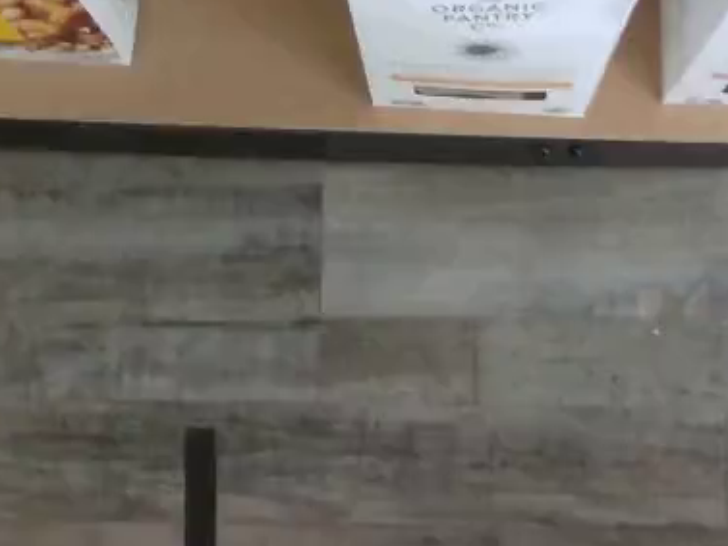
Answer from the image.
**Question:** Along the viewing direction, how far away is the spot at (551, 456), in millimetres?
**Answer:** Roughly 695 millimetres

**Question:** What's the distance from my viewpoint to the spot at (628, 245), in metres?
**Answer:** Roughly 0.711 metres

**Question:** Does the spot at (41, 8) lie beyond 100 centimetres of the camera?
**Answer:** No

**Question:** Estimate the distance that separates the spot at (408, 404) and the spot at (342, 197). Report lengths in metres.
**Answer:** Roughly 0.135 metres

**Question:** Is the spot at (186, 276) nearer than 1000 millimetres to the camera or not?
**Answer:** Yes

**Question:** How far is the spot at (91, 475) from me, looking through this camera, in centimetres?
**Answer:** Roughly 71.5 centimetres

